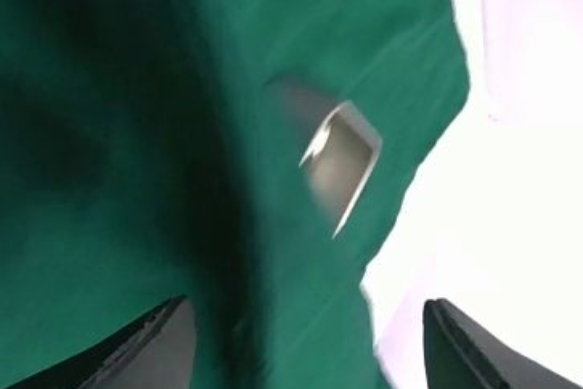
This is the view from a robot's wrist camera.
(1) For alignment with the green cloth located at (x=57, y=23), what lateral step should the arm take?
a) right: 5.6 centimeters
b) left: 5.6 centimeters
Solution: b
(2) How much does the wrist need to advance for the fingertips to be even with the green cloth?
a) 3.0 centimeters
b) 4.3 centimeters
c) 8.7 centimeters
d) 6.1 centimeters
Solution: b
